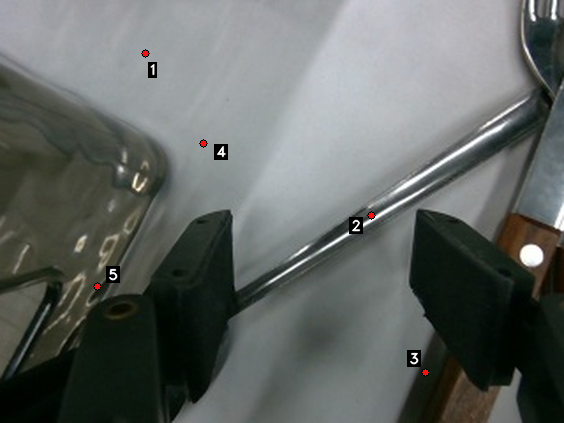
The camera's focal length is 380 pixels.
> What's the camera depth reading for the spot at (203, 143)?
Approximately 11.6 centimetres
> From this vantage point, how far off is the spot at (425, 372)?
Approximately 11.4 centimetres
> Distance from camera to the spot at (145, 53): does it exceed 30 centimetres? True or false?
False
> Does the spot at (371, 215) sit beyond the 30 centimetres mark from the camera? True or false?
False
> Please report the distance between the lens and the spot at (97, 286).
Approximately 10.8 centimetres
